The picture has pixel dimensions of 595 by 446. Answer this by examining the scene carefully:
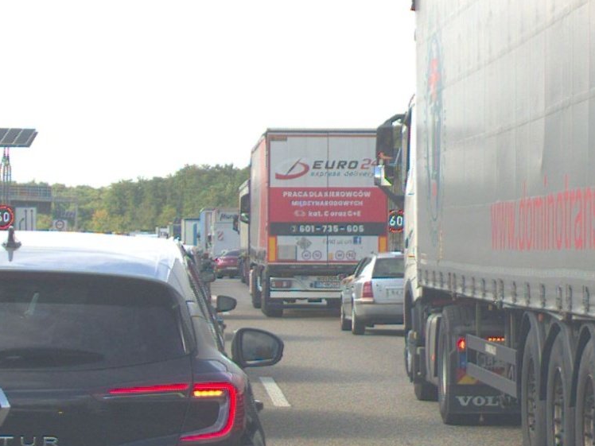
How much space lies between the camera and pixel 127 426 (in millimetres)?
8388

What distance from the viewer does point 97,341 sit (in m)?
8.63

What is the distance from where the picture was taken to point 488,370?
73.5 feet

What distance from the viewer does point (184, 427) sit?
8.40 metres

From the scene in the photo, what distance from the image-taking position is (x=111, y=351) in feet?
28.1

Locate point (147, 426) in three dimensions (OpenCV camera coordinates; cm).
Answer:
(-46, 63, 840)

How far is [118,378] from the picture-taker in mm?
8446

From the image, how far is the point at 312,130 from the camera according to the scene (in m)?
56.6

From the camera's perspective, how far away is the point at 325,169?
186ft

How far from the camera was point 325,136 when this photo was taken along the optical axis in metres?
56.5
